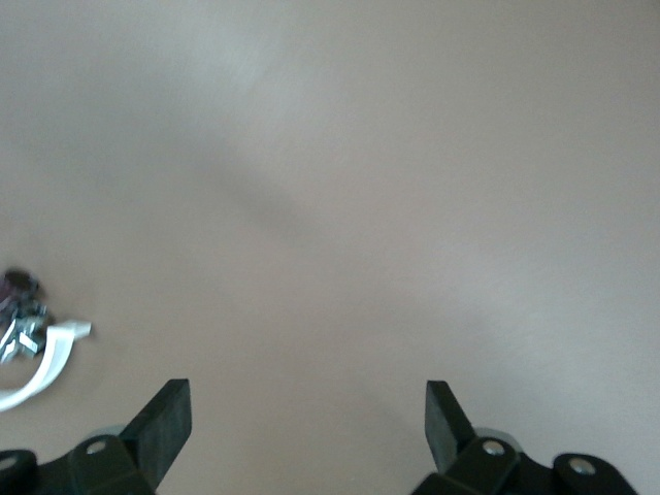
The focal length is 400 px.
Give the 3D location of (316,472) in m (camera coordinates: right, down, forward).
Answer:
(-0.017, 0.214, 0.385)

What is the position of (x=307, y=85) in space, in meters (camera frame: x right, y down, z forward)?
(-0.022, -0.145, 0.346)

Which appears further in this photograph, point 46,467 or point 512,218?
point 512,218

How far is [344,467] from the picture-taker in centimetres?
38.3

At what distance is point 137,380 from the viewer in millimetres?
384

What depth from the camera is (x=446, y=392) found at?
5.48 inches

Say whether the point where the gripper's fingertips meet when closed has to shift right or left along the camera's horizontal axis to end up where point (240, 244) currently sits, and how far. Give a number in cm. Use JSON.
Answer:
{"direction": "left", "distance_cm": 7.4}

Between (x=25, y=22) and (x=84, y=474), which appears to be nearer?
(x=84, y=474)

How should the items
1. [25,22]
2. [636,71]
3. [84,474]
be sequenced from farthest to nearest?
1. [25,22]
2. [636,71]
3. [84,474]

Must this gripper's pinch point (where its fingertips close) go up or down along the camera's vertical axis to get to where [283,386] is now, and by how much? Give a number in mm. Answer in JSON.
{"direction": "down", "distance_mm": 65}

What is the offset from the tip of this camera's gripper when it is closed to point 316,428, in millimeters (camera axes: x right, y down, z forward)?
(-6, 106, 216)

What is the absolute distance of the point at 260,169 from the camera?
35.6 cm

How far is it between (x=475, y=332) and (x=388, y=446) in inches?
5.38

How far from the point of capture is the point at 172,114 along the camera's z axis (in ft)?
1.165

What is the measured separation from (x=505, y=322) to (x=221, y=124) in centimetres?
31.1

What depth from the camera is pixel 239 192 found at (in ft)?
1.179

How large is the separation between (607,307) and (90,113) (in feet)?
1.630

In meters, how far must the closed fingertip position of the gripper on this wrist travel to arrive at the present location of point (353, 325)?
0.205

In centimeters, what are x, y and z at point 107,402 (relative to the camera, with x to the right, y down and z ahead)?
(-22.1, 14.8, 38.8)

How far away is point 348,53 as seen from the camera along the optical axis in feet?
1.120

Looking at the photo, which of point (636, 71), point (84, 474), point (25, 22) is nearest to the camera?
point (84, 474)

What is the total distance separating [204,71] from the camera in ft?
1.146

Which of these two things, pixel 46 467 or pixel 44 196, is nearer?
pixel 46 467

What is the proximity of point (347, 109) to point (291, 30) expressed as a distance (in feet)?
0.272

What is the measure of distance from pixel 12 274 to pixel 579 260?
50.9cm

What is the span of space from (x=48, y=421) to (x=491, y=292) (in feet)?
1.462

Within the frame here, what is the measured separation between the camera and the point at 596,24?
32.8cm
